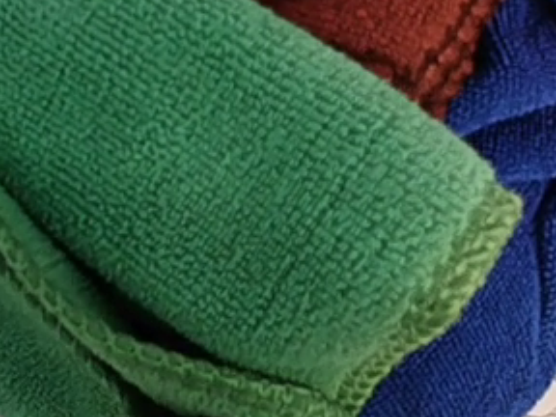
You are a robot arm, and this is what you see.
<question>Depth of the surface at (85, 346) from the viewer?</question>
<answer>0.083 metres, roughly.</answer>
<question>Which is the closer of the two, the surface at (128, 76) or the surface at (520, 307)?</question>
<answer>The surface at (128, 76), it seems.</answer>
<question>How far off is the surface at (165, 120) from whoever took this picture?</question>
<answer>Estimated at 0.074 metres.</answer>
<question>Does the surface at (466, 105) lie beyond 0.05 metres of the camera? Yes or no?</question>
<answer>yes</answer>
<question>Let me know whether the surface at (74, 248) is farther from the camera than 0.04 metres. Yes or no?</question>
<answer>yes</answer>
<question>how far away is the surface at (371, 265) from the camera in this shot</question>
<answer>Roughly 0.070 metres from the viewpoint.</answer>
